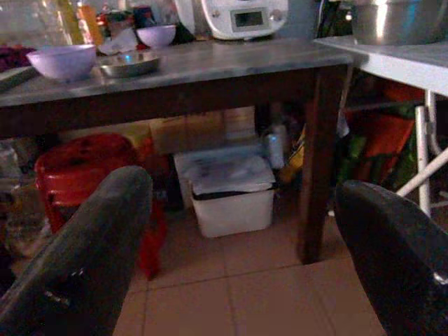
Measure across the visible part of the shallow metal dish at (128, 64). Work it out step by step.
Real size ≈ 12.6 cm
Edge pixels: (101, 69), (158, 60)
Size in pixels = √((158 - 101)² + (69 - 60)²) = 58 px
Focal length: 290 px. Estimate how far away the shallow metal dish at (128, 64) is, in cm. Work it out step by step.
Distance = focal length · real size / size in pixels = 290 · 12.6 / 58 = 63.0 cm
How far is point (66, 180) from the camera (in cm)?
84.1
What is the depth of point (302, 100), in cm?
69.4
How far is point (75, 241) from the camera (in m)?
0.06
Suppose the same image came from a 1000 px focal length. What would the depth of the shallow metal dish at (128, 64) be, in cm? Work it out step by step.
Distance = focal length · real size / size in pixels = 1000 · 12.6 / 58 = 217.2 cm
